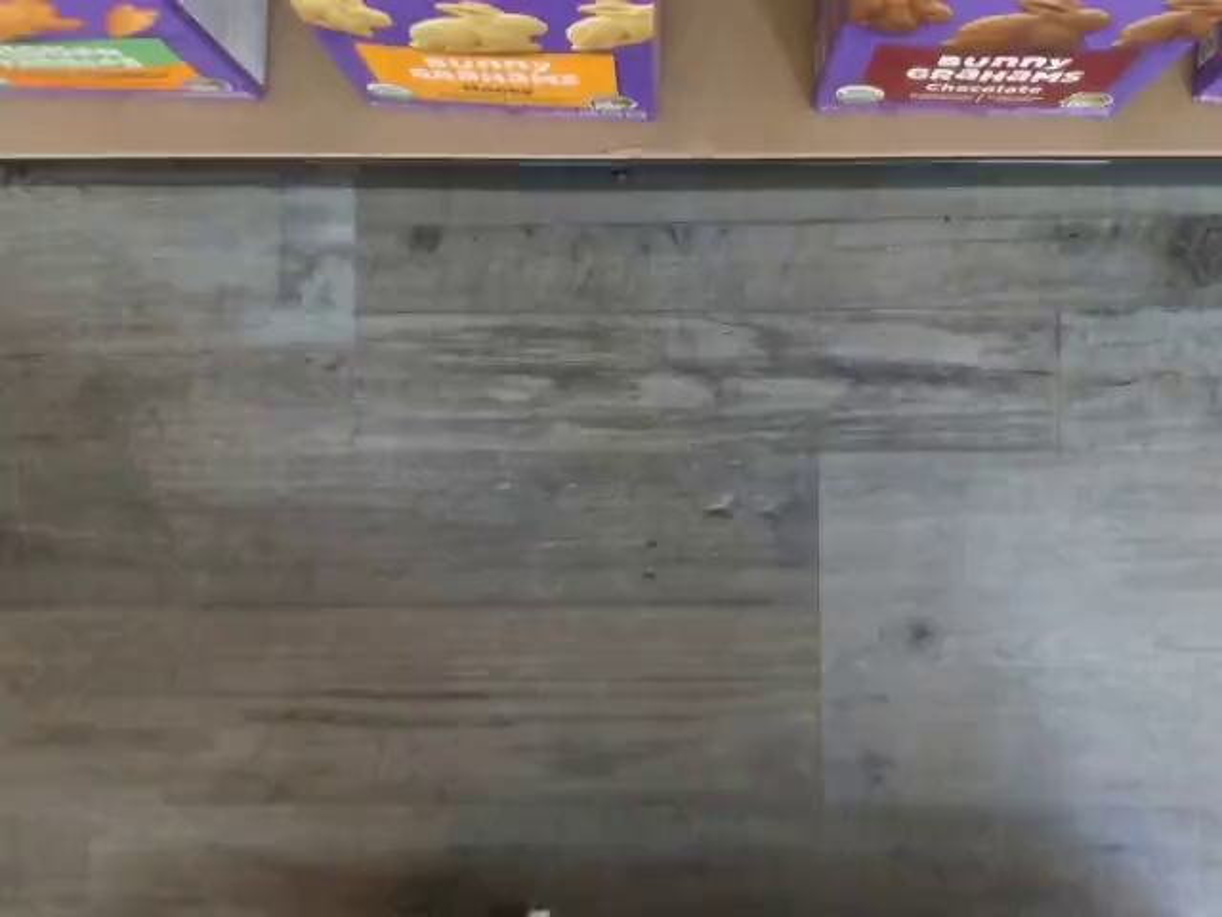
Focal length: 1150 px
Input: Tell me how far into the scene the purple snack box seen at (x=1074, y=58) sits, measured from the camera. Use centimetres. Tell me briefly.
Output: Approximately 47 cm.
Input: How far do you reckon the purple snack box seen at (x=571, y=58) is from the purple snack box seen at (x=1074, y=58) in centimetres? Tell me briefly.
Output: 20 cm or so.
